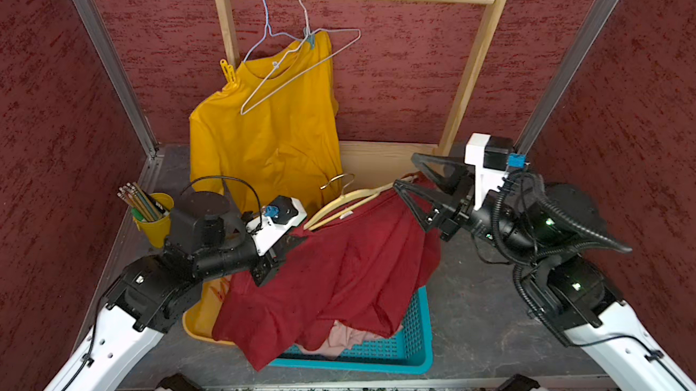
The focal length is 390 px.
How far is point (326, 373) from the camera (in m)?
0.810
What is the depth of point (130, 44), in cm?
99.2
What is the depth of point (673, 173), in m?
0.740
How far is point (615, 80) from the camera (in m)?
0.887
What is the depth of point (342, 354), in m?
0.827
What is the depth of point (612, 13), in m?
0.892
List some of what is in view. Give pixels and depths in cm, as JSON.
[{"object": "white wire hanger", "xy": [324, 59], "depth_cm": 91.7}, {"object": "pencils bundle", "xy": [134, 195], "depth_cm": 89.5}]
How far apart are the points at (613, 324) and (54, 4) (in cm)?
111.0
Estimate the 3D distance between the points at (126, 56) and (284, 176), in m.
0.522
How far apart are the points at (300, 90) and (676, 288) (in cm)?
87.2
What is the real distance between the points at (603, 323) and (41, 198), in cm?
95.6
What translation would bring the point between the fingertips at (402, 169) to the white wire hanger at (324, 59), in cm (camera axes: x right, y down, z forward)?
-10.6, -27.5, 37.0
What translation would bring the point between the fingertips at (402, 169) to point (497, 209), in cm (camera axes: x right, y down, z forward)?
11.0, 5.3, -5.1
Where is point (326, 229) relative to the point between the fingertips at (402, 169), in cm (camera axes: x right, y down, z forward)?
-10.6, 9.7, 10.2
